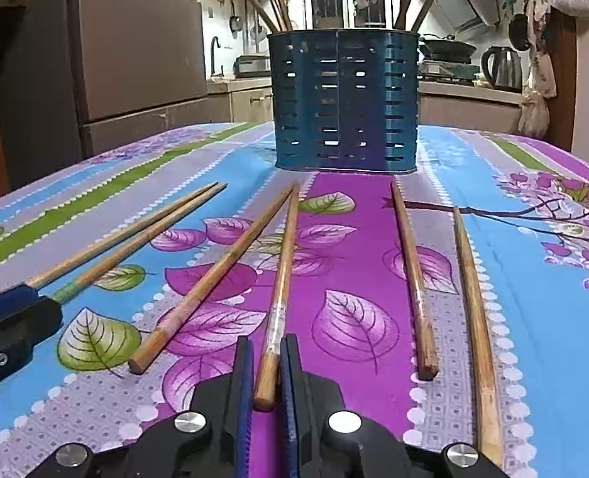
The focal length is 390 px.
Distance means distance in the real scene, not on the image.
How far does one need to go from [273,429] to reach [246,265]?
0.108 meters

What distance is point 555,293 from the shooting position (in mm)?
162

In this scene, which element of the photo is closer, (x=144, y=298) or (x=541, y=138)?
(x=144, y=298)

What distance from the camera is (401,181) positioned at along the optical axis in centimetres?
33.9

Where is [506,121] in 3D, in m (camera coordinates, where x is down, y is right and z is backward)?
(-0.486, 0.890, -1.387)

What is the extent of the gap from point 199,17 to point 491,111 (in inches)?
46.19

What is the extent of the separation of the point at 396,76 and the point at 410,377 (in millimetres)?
297

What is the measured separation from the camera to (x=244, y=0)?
292.3cm

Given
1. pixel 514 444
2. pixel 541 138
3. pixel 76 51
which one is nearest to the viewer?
pixel 514 444

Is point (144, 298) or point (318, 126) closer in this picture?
point (144, 298)

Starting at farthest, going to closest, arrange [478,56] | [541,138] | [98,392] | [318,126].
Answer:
[478,56] > [541,138] > [318,126] > [98,392]

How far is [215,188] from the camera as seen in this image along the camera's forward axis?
325 millimetres

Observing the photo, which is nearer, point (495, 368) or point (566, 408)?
point (566, 408)

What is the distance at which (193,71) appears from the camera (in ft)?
3.661

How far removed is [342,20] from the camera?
3.102 metres

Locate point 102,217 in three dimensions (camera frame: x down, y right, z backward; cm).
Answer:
(-1.7, -15.0, -27.7)

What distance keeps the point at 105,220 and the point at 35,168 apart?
80.3cm

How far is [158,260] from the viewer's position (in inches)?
8.21

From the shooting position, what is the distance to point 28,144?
825 millimetres

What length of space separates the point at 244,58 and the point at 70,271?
3.094m

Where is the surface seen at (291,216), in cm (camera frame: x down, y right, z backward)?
(-1.5, -0.2, -25.6)

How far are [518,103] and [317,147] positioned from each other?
1.402m

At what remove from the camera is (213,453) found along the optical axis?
0.229 ft
